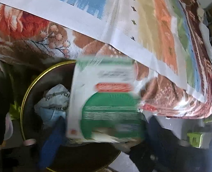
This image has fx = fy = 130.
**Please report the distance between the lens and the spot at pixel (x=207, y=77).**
61.7 cm

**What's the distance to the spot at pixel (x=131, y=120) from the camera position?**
10.5 cm

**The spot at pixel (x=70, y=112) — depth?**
10.6 cm

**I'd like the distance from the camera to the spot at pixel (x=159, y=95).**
35.3 cm

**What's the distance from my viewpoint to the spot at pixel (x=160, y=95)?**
35.2 cm

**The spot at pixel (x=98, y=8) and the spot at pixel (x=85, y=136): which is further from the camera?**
the spot at pixel (x=98, y=8)

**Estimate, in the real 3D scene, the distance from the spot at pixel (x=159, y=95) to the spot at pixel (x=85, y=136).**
30.9 cm

